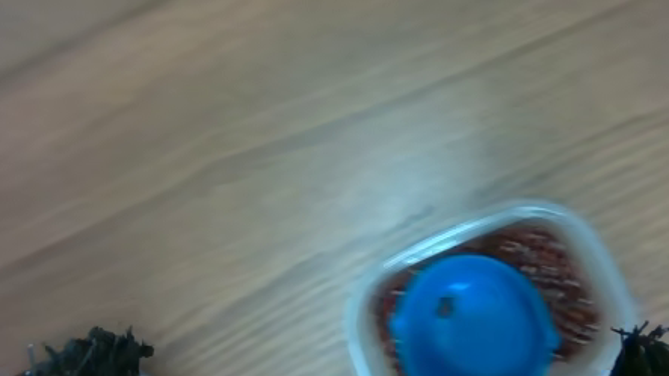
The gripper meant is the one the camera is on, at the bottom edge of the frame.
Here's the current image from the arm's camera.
Along the tool's pointing axis, how far past the tip is the blue scoop at <471, 328>? A rough figure will do.
Answer: 169 mm
